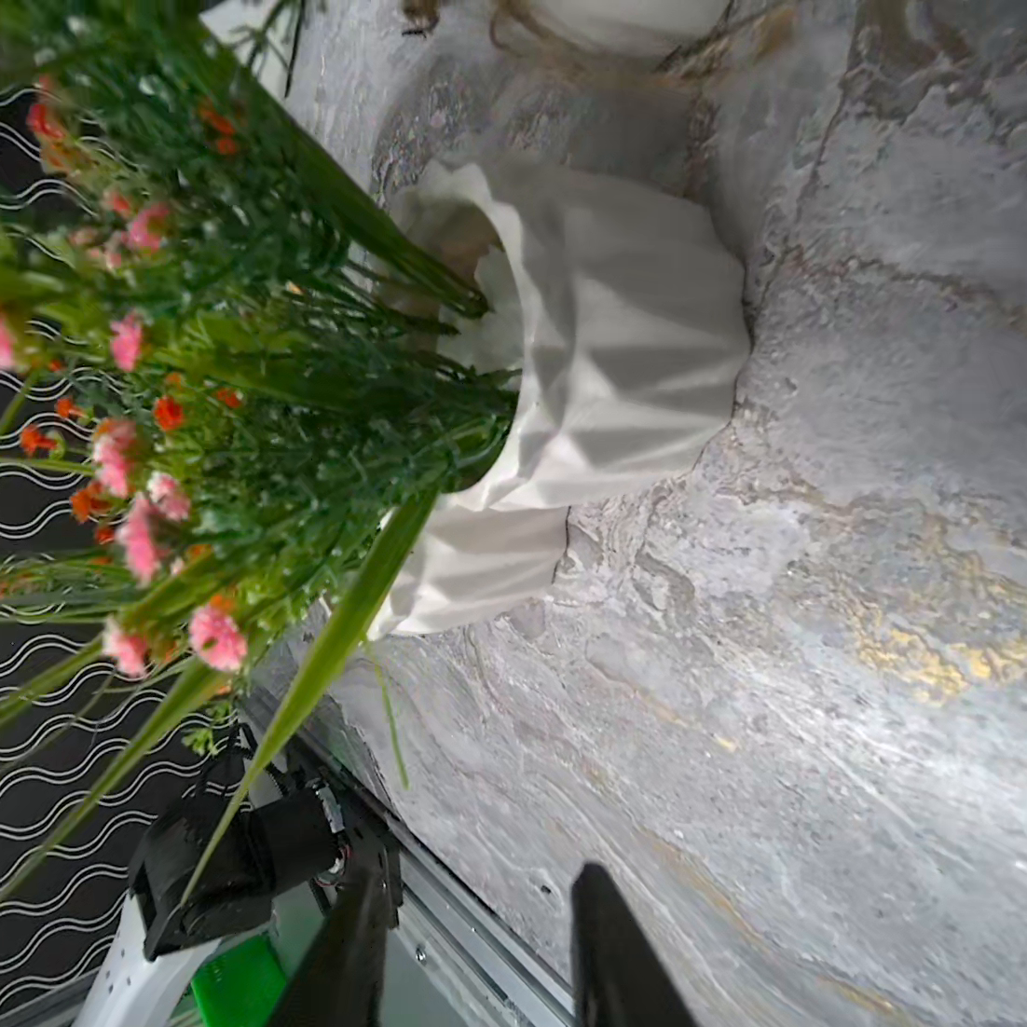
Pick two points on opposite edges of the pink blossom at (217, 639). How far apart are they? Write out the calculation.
Physical span ≈ 1.0 cm
Edge pixels: (193, 615), (241, 663)
Span in pixels = √((241 - 193)² + (663 - 615)²) = 68 px
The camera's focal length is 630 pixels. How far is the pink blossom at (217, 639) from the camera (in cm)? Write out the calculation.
Distance from the camera = focal length × physical span / span in pixels = 630 × 1.0 / 68 = 9.3 cm
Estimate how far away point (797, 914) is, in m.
0.198
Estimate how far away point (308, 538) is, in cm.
11.4
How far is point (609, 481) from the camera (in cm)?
17.7
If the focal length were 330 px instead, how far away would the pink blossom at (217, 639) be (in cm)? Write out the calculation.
Distance from the camera = focal length × physical span / span in pixels = 330 × 1.0 / 68 = 4.9 cm
